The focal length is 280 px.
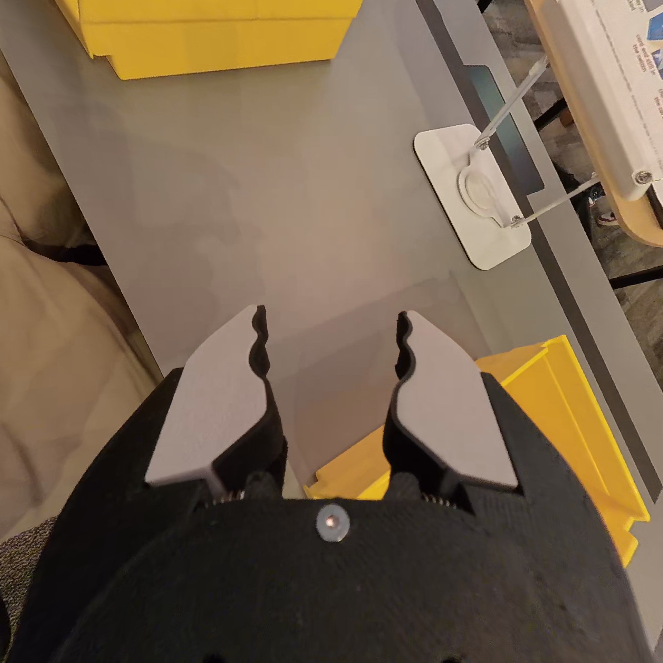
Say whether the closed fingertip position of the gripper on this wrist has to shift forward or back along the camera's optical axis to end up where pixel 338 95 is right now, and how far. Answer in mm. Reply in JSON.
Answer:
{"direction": "forward", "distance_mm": 225}

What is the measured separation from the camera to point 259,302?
0.912 ft

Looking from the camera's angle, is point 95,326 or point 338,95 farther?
point 338,95

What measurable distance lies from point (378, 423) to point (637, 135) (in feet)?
1.229

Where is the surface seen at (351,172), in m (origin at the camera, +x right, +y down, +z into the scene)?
(0.026, -0.202, 0.354)

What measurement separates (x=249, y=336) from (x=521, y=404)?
379mm

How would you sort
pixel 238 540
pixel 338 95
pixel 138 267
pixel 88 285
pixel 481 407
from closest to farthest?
1. pixel 238 540
2. pixel 481 407
3. pixel 138 267
4. pixel 88 285
5. pixel 338 95

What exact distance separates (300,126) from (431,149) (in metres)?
0.205

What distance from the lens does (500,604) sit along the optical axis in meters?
0.041

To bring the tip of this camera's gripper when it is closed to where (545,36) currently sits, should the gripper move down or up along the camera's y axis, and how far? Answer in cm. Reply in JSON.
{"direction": "up", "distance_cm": 29.1}

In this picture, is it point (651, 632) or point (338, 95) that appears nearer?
point (338, 95)

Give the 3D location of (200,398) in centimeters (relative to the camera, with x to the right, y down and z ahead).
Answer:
(-3.7, 1.9, 7.8)

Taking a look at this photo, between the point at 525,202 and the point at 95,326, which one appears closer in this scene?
the point at 95,326

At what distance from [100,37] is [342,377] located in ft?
1.156

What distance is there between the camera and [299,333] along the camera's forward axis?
0.948 ft

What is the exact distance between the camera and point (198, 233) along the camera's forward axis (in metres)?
0.267

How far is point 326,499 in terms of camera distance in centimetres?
5.2

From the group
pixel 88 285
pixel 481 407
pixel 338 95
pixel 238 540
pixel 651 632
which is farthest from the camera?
pixel 651 632

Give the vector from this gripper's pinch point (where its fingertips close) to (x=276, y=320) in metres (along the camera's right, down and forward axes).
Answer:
(-0.056, 0.000, 0.138)

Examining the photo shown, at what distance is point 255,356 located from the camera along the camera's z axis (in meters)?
0.095

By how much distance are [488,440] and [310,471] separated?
0.770 ft

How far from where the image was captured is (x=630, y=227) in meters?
0.279

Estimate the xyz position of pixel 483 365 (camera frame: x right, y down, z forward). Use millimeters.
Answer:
(179, 40, 326)

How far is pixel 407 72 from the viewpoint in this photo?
1.414ft

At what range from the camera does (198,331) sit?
0.827ft

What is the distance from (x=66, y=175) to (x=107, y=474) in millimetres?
295

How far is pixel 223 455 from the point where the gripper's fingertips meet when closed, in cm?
9.2
